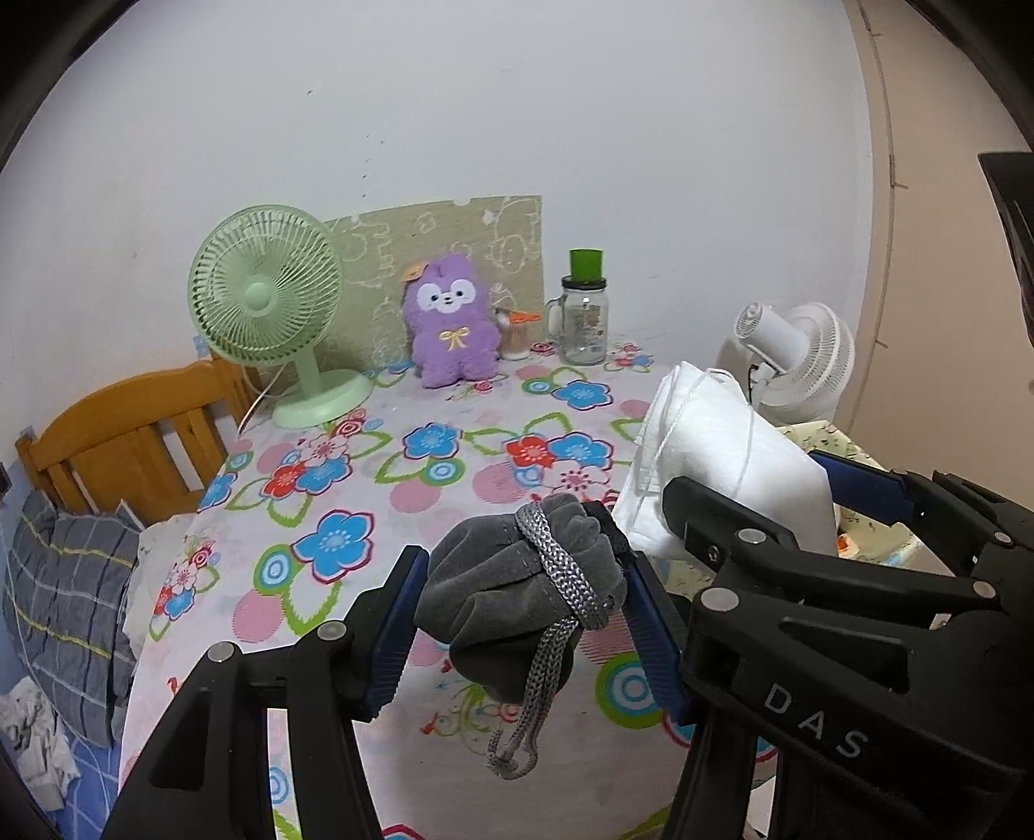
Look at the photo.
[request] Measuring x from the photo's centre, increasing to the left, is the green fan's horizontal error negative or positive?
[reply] positive
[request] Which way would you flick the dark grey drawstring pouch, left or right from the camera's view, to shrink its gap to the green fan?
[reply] left
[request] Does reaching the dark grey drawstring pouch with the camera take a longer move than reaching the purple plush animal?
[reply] no
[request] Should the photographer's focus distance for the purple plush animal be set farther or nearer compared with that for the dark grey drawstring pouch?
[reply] farther
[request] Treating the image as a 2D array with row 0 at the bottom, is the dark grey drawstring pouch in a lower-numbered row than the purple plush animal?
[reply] yes
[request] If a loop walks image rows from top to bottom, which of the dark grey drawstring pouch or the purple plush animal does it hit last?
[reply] the dark grey drawstring pouch
